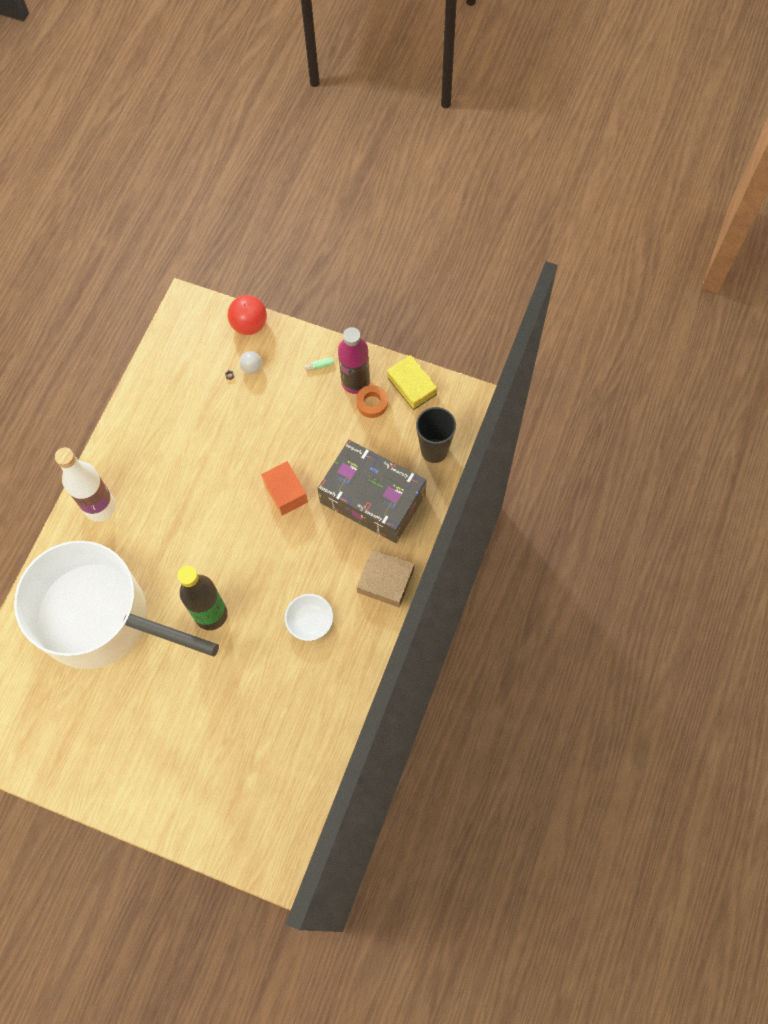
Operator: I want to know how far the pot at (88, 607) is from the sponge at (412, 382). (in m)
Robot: 0.72m
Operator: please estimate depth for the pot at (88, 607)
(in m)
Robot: 1.98m
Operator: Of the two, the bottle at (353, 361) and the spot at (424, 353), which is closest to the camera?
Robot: The bottle at (353, 361)
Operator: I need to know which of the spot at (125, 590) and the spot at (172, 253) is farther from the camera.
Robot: The spot at (172, 253)
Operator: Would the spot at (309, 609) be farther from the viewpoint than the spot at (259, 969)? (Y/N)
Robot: N
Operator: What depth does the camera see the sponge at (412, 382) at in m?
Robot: 2.10m
